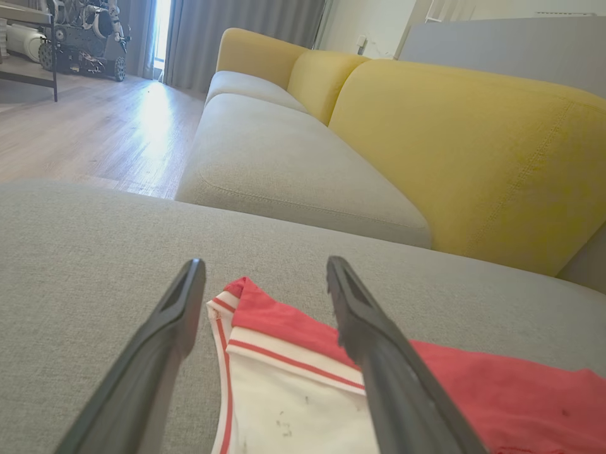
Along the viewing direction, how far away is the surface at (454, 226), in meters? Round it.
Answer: 0.74 m
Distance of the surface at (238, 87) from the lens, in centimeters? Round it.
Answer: 169 cm
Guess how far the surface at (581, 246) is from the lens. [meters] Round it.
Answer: 0.75 m
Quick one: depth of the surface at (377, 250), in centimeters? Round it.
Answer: 43 cm
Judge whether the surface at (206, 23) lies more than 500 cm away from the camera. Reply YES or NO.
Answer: NO
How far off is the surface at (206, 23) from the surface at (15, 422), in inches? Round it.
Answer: 145 in
